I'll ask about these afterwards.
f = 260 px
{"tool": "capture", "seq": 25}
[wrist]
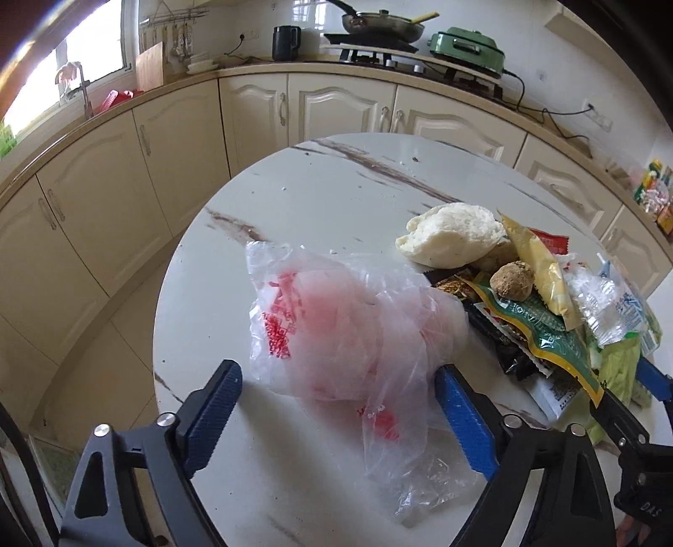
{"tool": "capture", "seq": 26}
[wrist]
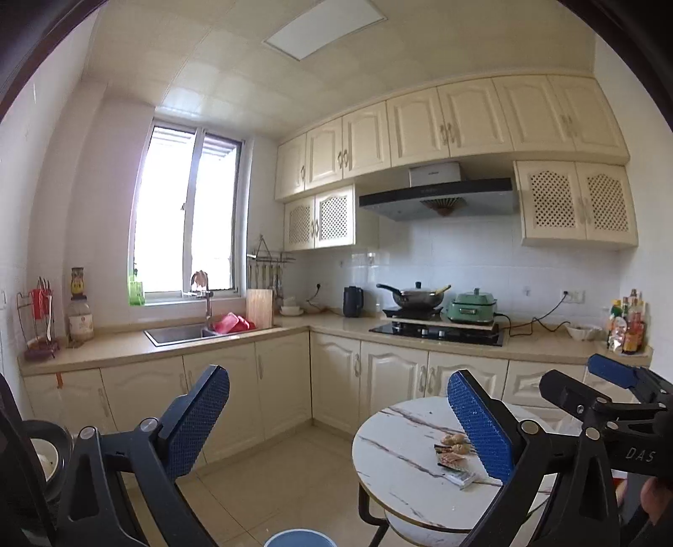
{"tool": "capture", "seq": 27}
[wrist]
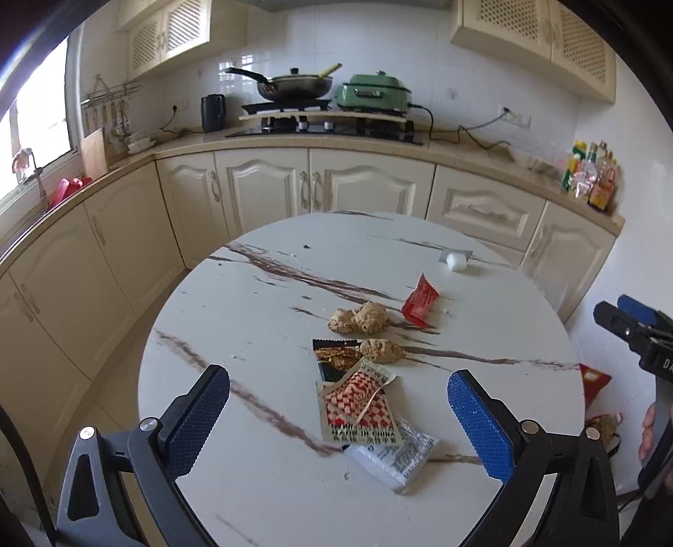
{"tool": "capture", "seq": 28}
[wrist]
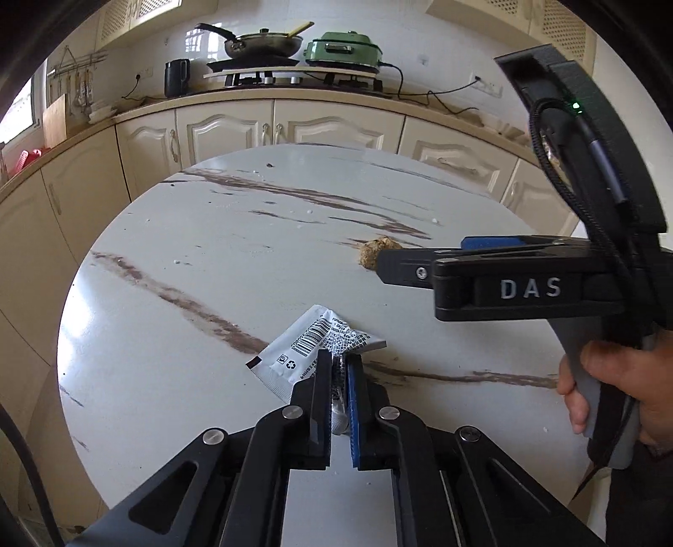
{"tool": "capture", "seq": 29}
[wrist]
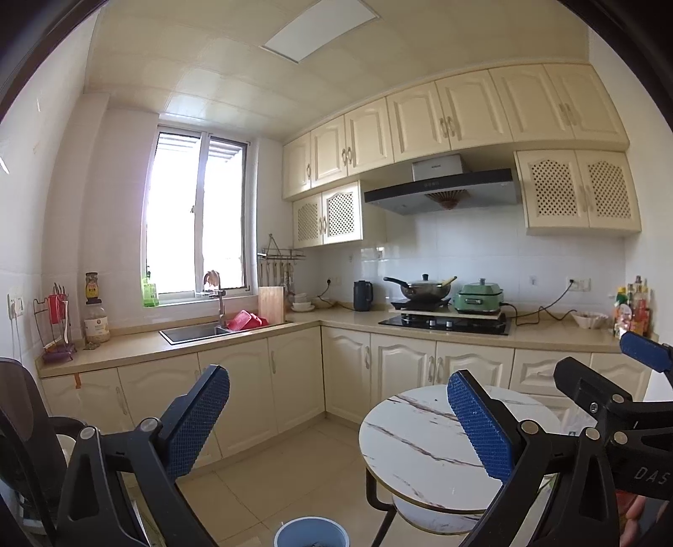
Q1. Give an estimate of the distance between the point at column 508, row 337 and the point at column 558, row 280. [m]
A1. ~0.718m

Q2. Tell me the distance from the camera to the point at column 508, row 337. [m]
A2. ~1.189m

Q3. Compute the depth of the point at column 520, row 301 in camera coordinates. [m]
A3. ~1.586m

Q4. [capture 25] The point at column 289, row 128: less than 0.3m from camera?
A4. no

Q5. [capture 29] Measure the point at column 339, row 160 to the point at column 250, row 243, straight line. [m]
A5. ~1.073m

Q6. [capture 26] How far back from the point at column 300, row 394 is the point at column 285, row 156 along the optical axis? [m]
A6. ~0.450m

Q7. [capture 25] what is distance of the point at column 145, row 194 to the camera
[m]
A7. ~0.886m

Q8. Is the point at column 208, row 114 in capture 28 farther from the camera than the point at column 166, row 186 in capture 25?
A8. no

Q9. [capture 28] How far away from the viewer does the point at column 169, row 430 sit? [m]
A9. ~0.138m

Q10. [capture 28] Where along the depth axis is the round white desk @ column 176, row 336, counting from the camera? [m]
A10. ~0.192m

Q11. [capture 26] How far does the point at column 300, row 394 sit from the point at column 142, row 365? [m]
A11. ~1.141m

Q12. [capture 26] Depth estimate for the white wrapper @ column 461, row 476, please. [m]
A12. ~0.444m

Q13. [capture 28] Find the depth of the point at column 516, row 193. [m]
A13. ~0.837m

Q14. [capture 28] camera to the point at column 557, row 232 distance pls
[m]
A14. ~0.903m

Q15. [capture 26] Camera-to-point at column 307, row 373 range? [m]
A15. ~1.885m

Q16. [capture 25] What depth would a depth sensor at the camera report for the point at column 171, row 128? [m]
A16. ~0.831m

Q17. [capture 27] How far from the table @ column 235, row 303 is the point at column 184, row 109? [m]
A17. ~1.869m

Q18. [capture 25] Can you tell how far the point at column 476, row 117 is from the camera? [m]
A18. ~0.562m

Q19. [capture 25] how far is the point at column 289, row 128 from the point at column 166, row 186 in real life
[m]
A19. ~0.613m

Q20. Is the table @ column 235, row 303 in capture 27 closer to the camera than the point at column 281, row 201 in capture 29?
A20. yes

